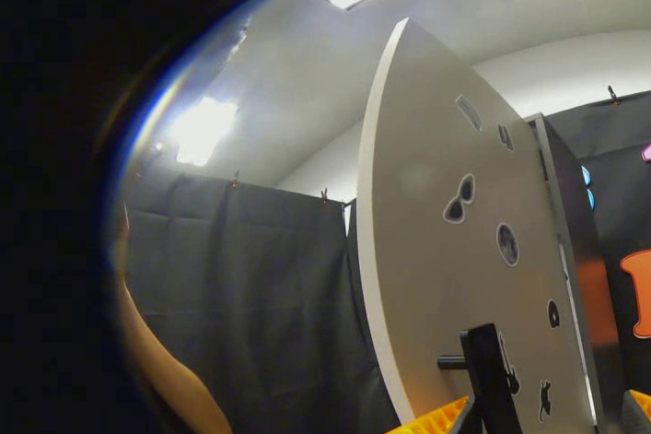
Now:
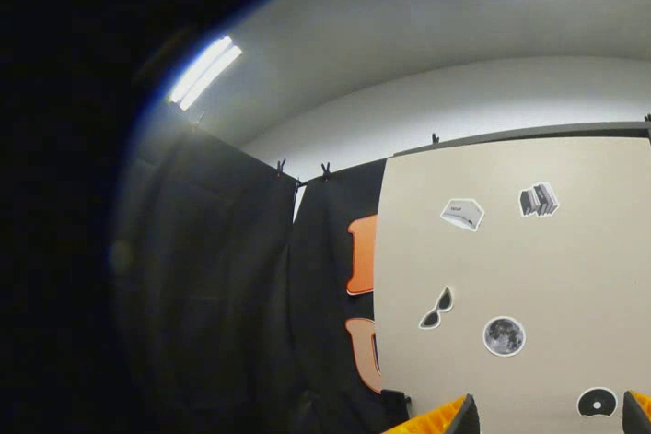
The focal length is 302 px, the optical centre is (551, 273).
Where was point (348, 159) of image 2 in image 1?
hidden
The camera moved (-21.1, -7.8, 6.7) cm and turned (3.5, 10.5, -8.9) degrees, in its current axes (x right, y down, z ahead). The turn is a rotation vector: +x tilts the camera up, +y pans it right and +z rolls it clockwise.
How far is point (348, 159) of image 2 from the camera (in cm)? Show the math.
Match in image 1: hidden, so can't triangulate
Depth by eye ≈ 123.3 cm
